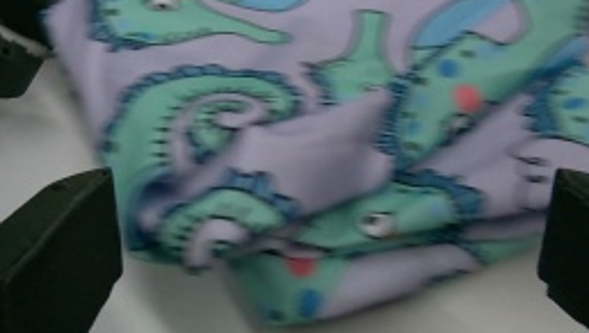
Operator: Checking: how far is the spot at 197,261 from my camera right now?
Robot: 132 mm
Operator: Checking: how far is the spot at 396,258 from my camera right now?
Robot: 146 mm
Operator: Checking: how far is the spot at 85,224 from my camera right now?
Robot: 78 mm
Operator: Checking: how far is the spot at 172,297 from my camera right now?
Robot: 146 mm
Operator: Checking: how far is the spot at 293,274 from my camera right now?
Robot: 144 mm
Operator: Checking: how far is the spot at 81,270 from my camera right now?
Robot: 76 mm
